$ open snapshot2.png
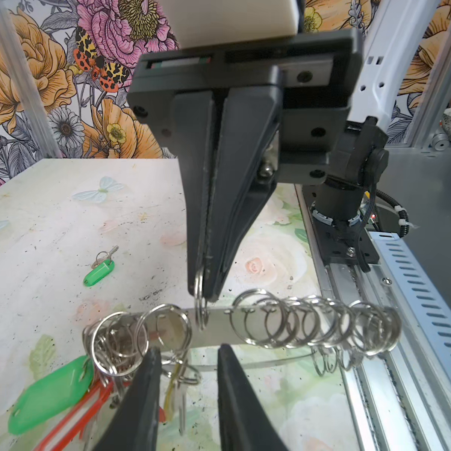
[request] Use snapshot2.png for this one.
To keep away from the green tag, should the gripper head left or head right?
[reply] Right
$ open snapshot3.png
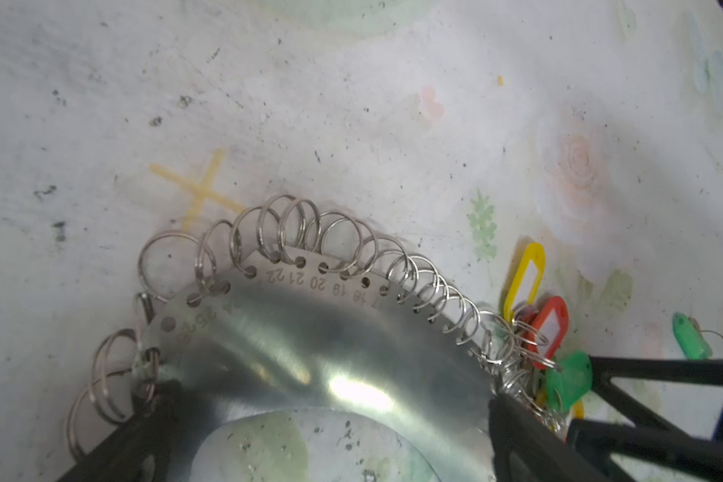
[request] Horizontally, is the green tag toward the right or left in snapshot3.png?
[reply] Right
